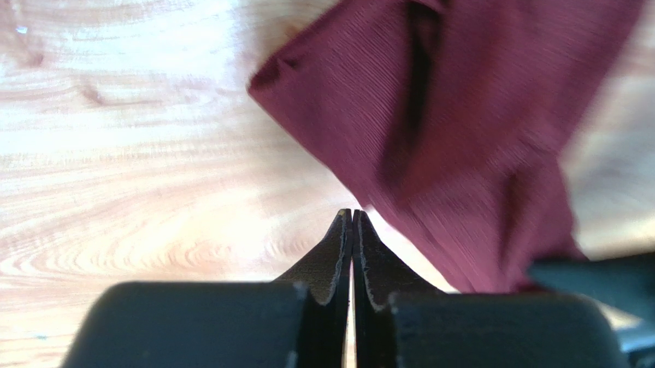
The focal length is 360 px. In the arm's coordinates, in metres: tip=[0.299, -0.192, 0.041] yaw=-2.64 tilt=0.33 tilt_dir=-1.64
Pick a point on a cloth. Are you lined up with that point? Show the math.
Cloth: pixel (430, 87)
Where the gripper would land: (344, 186)
Offset right in the picture ≈ 0.038 m
Offset up in the picture ≈ 0.045 m
Picture right, in the arm's axes = (cos(yaw), sin(yaw)) = (cos(-2.64), sin(-2.64)) = (-0.877, -0.481)
Picture up, in the arm's axes = (-sin(yaw), cos(yaw)) = (0.481, -0.877)
Move = offset right · picture right + offset up · picture up = 0.038 · (-0.877, -0.481) + 0.045 · (0.481, -0.877) = (-0.012, -0.058) m
Target = tip + move = (0.299, -0.192) + (-0.012, -0.058) = (0.287, -0.250) m
Distance to move = √((-0.012)² + (-0.058)²) = 0.059 m
Lined up (within 0.02 m)? 0.059 ≥ 0.02, so no
